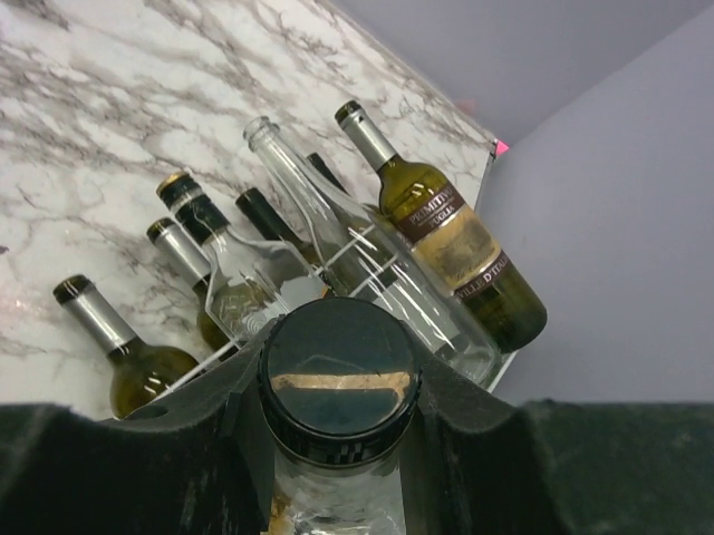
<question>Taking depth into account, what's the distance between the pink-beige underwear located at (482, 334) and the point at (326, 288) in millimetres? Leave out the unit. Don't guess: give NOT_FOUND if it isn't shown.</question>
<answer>NOT_FOUND</answer>
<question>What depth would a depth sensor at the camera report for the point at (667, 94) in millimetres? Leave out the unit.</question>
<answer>534</answer>
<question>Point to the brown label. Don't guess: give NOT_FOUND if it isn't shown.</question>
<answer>(452, 241)</answer>
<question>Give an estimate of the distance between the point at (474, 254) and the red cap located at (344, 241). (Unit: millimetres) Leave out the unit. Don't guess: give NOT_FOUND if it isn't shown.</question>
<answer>NOT_FOUND</answer>
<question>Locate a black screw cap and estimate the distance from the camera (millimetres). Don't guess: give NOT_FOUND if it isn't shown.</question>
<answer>(339, 379), 100 mm</answer>
